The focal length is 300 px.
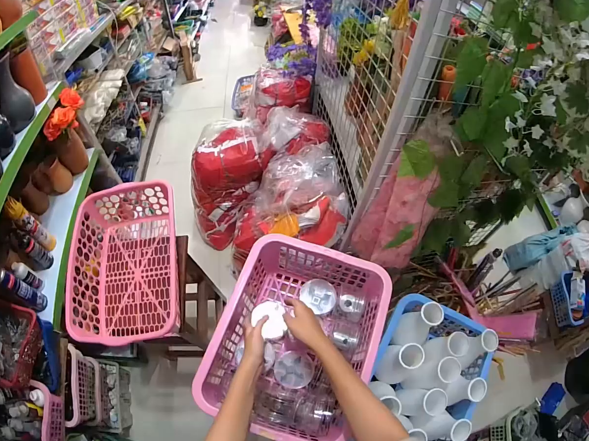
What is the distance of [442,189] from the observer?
608 mm

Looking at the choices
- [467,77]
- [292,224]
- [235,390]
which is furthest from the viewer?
[292,224]

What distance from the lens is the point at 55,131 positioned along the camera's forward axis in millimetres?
807

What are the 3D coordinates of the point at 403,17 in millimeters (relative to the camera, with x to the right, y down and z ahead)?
(233, -427, 496)

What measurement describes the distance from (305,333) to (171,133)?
79.21 inches

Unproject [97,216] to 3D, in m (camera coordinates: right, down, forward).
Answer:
(-0.625, -0.009, 0.805)

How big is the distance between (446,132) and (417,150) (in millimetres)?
74

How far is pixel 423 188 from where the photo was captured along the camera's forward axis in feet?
2.015

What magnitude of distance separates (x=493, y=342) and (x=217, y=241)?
52.74 inches

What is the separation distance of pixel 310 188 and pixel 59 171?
0.986 metres

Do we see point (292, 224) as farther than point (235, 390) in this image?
Yes

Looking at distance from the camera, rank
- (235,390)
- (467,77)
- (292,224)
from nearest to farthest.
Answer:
(235,390) → (467,77) → (292,224)

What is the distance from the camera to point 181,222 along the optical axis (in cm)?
179.6

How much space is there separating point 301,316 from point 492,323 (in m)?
0.849

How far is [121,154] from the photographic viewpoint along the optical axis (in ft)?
5.151

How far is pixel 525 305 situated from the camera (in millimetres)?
841

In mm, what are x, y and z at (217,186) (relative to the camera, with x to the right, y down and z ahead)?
(-357, -157, 1361)

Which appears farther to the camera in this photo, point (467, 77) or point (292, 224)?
point (292, 224)

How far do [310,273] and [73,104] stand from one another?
101.2cm

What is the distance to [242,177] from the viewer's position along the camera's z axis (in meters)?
1.368

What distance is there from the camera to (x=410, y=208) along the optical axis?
667 mm

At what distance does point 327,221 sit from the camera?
1029 millimetres
